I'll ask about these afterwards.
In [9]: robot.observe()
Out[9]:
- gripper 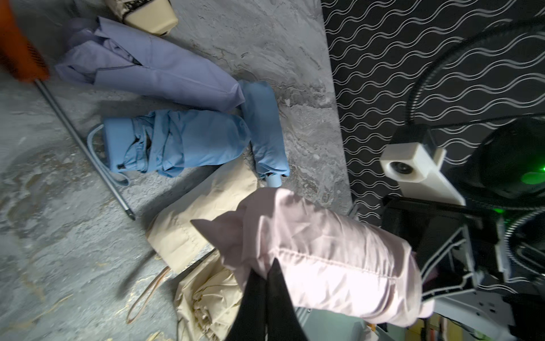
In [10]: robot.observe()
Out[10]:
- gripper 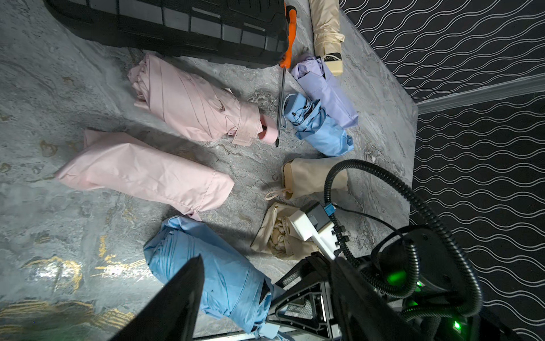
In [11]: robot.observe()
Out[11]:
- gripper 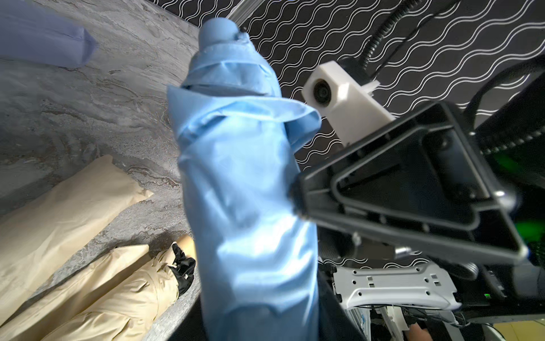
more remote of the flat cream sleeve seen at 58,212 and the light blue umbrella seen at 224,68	the flat cream sleeve
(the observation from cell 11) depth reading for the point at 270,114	8.0 centimetres
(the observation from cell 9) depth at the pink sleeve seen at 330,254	11.1 centimetres
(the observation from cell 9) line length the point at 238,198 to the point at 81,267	17.4 centimetres
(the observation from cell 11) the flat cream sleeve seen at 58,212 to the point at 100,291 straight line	9.3 centimetres
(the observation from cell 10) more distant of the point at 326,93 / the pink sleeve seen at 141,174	the point at 326,93
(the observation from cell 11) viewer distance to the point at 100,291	21.1 centimetres
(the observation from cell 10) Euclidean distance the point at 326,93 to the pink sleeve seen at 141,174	34.7 centimetres
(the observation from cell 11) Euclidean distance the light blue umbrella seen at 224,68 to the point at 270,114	3.1 centimetres
